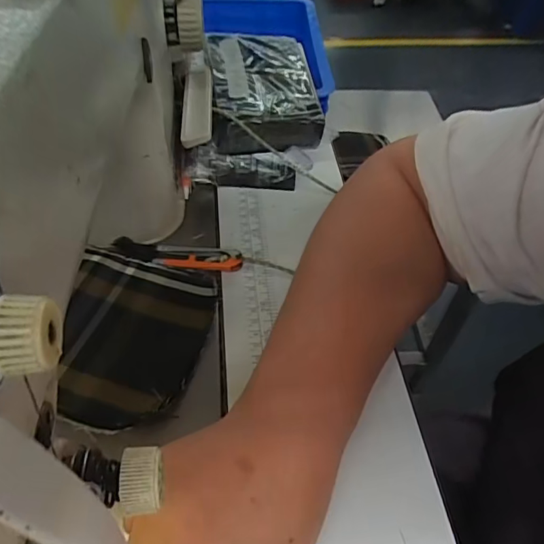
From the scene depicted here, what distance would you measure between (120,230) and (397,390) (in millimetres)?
235

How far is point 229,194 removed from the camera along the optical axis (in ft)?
1.403

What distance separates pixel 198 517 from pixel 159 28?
1.033 feet

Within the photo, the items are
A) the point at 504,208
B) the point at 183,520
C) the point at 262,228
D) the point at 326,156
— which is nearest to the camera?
the point at 183,520

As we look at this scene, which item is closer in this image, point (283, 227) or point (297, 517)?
point (297, 517)

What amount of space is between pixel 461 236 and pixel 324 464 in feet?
0.547

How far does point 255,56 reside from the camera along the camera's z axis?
17.39 inches

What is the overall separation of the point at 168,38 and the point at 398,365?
290mm

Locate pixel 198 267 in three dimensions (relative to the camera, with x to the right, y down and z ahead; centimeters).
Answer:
(-5.6, -0.3, 36.5)

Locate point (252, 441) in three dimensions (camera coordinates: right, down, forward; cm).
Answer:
(-0.9, 8.1, 22.9)

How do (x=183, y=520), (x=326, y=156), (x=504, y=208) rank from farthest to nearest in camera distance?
(x=326, y=156), (x=504, y=208), (x=183, y=520)

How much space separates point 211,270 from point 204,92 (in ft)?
0.519

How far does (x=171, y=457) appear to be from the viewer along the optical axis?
222mm

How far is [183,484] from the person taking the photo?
212mm

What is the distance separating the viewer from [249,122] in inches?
15.41

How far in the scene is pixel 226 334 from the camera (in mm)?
338

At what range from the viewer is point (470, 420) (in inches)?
18.27

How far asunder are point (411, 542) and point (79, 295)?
0.261 metres

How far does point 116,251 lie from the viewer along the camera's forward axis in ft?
1.214

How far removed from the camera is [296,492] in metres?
0.216

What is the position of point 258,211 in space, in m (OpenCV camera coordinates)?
(-0.012, -0.053, 0.415)

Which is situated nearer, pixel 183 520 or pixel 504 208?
pixel 183 520
